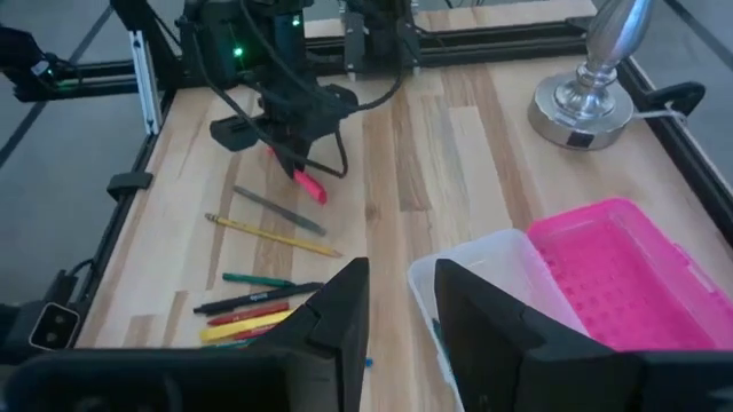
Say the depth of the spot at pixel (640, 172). 472 millimeters
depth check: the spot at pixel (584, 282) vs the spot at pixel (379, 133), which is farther The spot at pixel (379, 133)
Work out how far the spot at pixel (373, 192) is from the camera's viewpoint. 486 millimeters
